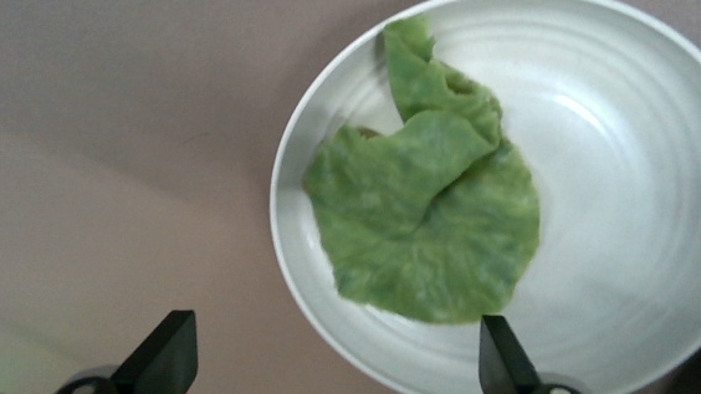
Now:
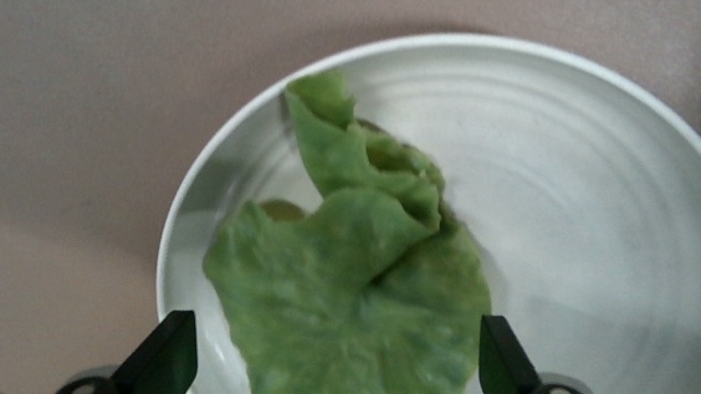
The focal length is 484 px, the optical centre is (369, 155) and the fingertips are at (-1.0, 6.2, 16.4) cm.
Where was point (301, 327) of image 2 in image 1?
[381, 233]
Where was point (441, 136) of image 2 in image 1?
[500, 73]
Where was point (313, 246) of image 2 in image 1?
[396, 160]
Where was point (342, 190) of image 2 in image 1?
[423, 112]
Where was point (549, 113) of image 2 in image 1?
[591, 52]
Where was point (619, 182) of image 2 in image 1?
[649, 110]
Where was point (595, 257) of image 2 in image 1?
[627, 175]
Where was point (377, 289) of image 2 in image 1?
[445, 199]
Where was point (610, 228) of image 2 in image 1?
[640, 150]
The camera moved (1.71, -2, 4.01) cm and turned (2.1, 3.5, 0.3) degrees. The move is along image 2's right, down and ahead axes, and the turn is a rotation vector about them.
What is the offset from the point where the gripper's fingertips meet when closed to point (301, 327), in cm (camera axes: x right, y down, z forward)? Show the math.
In image 1: (381, 233)
Lens distortion: small
With the camera's turn undone = (381, 233) rotated by (-2.1, -3.5, -0.3) degrees = (352, 251)
Shift in y = 251 - 327 = -76 px
Pixels from centre = 251 - 155 = 96 px
Depth = (focal length × move down - pixels from centre × move ahead) / shift = (484 × (-2) - 96 × 4.01) / (-76) = (-968 - 384.96) / (-76) = -1352.96 / (-76) = 17.8 cm
Right of the camera = (x - centre x) × depth / focal length = (301 - 369) × 17.8 / 484 = -2.5 cm
Down from the camera = (y - centre y) × depth / focal length = (327 - 155) × 17.8 / 484 = 6.3 cm
From the fingertips = (right, down, depth) - fingertips = (-2.5, 6.3, 17.8) - (-1.0, 6.2, 16.4) = (-1.5, 0.1, 1.4) cm
Between the fingers? maybe
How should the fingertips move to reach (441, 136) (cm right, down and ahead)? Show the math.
In image 1: (500, 73)
Lens distortion: small
With the camera's turn undone = (500, 73) rotated by (-2.1, -3.5, -0.3) degrees = (468, 92)
Shift in y = 92 - 136 = -44 px
Pixels from centre = 92 - 155 = -63 px
Depth = (focal length × move down - pixels from centre × move ahead) / shift = (484 × (-2) - (-63) × 4.01) / (-44) = (-968 - (-252.63)) / (-44) = -715.37 / (-44) = 16.3 cm
Right of the camera = (x - centre x) × depth / focal length = (441 - 369) × 16.3 / 484 = 2.4 cm
Down from the camera = (y - centre y) × depth / focal length = (136 - 155) × 16.3 / 484 = -0.6 cm
From the fingertips = (right, down, depth) - fingertips = (2.4, -0.6, 16.3) - (-1.0, 6.2, 16.4) = (3.4, -6.8, -0.1) cm
Between the fingers? no
